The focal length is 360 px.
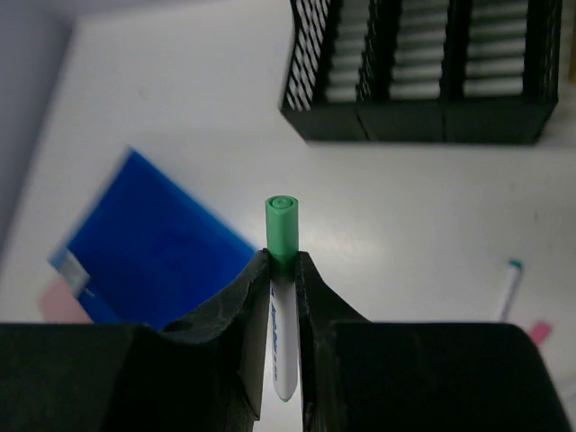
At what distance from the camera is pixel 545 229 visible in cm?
32.5

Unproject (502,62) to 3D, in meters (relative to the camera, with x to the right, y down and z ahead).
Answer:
(0.216, -0.158, 0.365)

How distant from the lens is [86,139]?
1.976 feet

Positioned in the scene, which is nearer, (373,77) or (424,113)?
(424,113)

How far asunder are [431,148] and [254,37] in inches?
11.92

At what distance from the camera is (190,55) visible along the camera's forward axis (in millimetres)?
547

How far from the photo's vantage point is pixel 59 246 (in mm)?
573

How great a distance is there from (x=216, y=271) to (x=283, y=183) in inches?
5.53

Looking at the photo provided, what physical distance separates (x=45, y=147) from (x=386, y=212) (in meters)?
0.63

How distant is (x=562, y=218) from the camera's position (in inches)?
12.69

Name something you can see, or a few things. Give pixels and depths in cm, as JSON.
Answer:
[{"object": "green-capped white marker pen", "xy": [281, 220], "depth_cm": 13.3}]

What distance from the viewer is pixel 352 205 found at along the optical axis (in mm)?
400

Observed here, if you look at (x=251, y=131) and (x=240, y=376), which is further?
(x=251, y=131)

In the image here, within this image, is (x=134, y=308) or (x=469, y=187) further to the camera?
(x=134, y=308)

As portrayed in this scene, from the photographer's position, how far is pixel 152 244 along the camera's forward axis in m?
0.49

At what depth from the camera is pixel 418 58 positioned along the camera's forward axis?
402 millimetres

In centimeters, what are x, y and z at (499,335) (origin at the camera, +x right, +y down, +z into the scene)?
(1.9, 1.1, 3.3)

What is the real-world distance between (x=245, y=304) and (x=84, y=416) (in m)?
0.06
